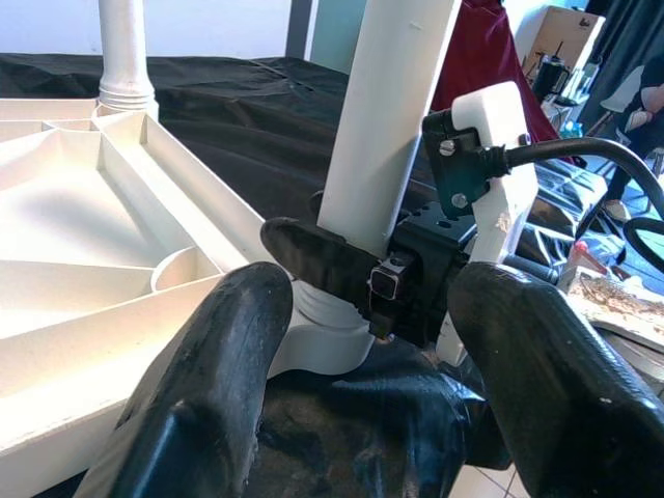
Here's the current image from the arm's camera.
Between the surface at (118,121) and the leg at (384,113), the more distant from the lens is the surface at (118,121).
